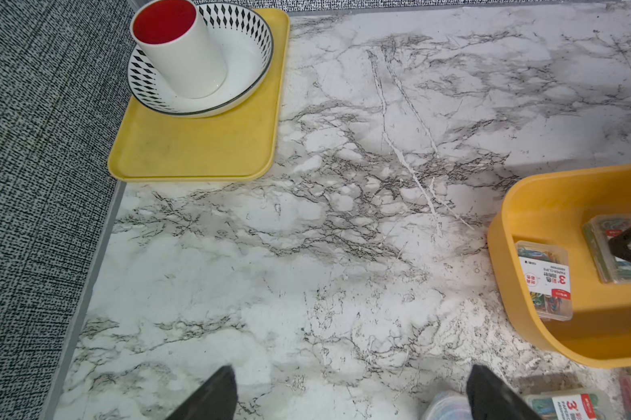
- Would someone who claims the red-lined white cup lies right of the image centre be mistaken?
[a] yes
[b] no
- a
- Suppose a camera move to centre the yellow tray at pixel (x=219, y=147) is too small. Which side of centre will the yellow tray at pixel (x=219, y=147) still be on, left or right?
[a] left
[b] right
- a
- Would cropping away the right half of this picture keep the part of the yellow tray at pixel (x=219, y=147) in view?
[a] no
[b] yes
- b
